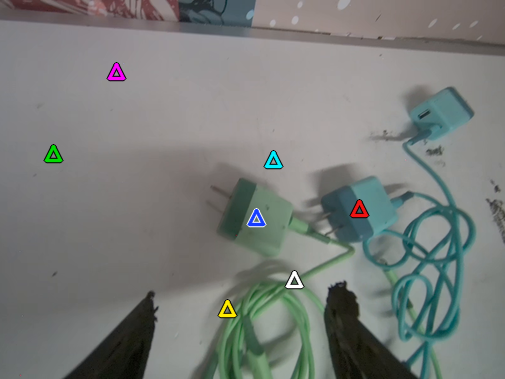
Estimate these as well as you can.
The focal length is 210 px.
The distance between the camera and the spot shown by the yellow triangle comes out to 15.2 centimetres.
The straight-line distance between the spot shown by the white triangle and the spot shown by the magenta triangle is 22.5 centimetres.
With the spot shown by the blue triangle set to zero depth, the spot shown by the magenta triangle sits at 3.2 centimetres.
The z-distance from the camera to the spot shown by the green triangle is 14.8 centimetres.
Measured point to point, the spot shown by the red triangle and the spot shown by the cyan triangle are 7.8 centimetres apart.
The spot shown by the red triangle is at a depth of 17.2 centimetres.
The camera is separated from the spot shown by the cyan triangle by 19.5 centimetres.
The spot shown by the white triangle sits 17.0 centimetres from the camera.
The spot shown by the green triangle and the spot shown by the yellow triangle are 16.7 centimetres apart.
